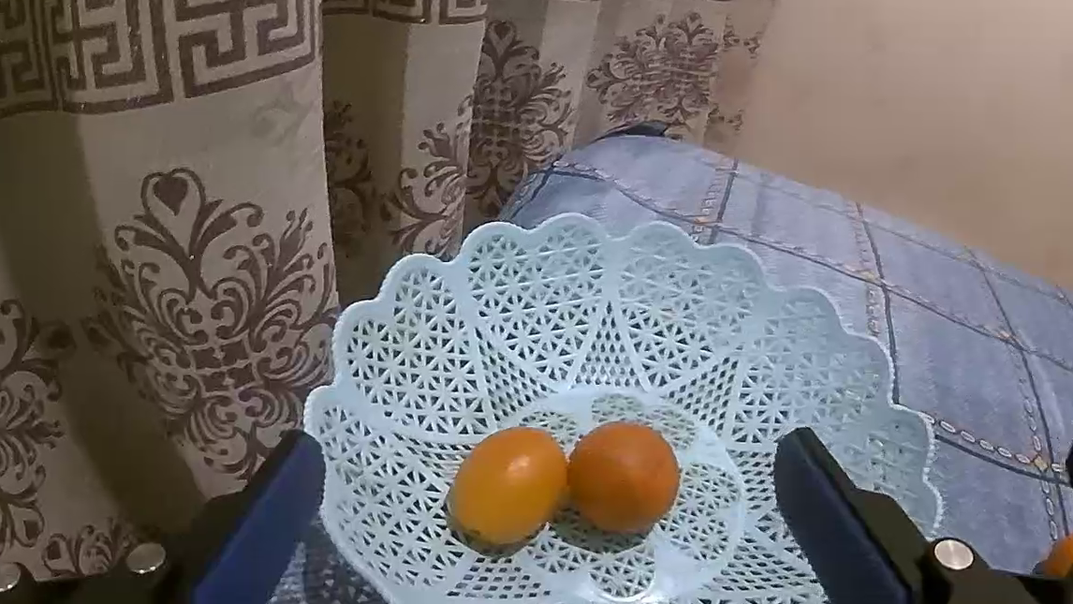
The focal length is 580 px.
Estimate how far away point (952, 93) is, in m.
0.860
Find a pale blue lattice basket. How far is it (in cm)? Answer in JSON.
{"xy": [563, 328], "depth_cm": 26.1}
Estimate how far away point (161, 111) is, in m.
0.129
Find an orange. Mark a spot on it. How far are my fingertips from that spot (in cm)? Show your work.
Where the fingertips would meet: at (544, 428), depth: about 13.1 cm
Orange: at (621, 472), depth: about 17.8 cm
Ahead = object depth - fingertip depth = 17.8 - 13.1 = 4.7 cm
Right of the fingertips: about 2.5 cm
Down from the fingertips: about 2.8 cm
Straight-line distance = sqrt(ahead^2 + right^2 + down^2) = sqrt(4.7^2 + 2.5^2 + 2.8^2) = 6.0 cm
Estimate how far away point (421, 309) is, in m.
0.224
